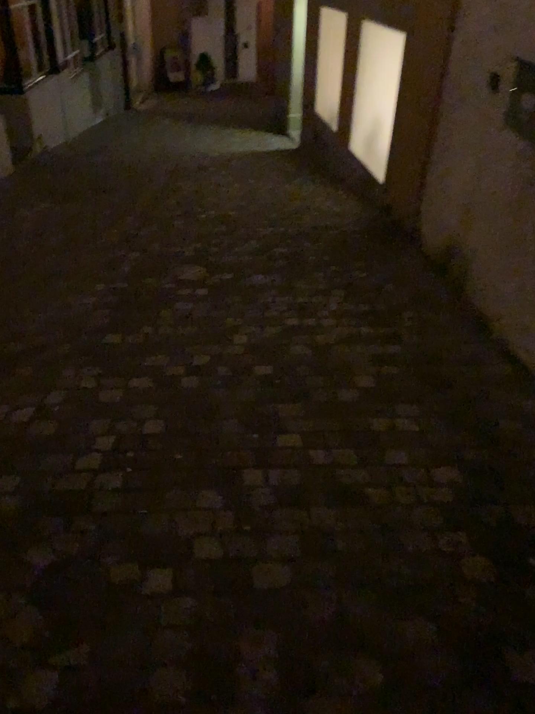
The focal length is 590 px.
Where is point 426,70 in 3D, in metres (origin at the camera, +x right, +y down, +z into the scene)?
(1.12, -1.95, 4.13)

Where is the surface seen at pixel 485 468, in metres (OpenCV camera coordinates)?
(0.73, 0.40, 1.97)

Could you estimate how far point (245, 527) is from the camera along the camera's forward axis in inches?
67.2

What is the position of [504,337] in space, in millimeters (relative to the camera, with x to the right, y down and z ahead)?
(1120, -55, 2785)

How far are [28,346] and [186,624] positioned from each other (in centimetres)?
171

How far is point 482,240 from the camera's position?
2.87m

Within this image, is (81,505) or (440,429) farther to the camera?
(440,429)

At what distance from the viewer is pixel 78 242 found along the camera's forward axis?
3.99 meters

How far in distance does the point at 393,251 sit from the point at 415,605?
2938mm

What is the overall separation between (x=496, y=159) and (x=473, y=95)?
64 cm

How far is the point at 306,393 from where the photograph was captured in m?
2.38

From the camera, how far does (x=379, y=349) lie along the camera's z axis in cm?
274

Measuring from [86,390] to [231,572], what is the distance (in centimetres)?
109

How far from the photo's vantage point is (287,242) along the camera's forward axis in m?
4.11

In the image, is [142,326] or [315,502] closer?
[315,502]

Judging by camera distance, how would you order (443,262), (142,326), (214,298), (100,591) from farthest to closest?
(443,262) > (214,298) > (142,326) > (100,591)

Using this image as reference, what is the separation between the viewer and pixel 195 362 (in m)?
2.58

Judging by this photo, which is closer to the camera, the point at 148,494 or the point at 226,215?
the point at 148,494

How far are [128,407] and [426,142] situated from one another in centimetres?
319

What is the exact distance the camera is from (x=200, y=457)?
6.55ft

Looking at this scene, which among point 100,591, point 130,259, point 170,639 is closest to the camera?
point 170,639

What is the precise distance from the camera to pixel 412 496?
184 cm

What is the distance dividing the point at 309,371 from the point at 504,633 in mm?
1327
